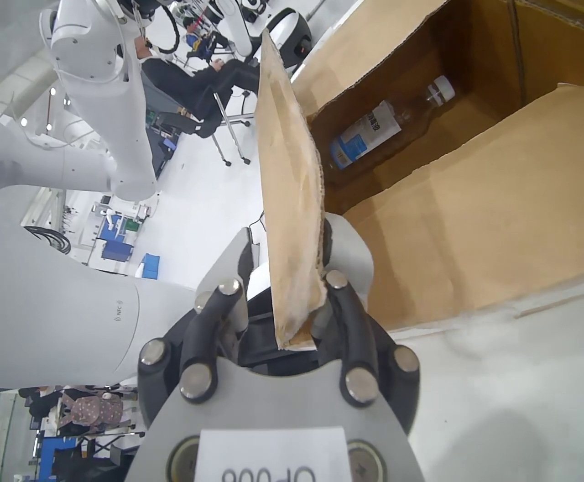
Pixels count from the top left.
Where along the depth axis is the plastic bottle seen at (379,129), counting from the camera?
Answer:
around 0.267 meters
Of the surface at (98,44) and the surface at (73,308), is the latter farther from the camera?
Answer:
yes
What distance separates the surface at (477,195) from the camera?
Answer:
around 0.116 meters
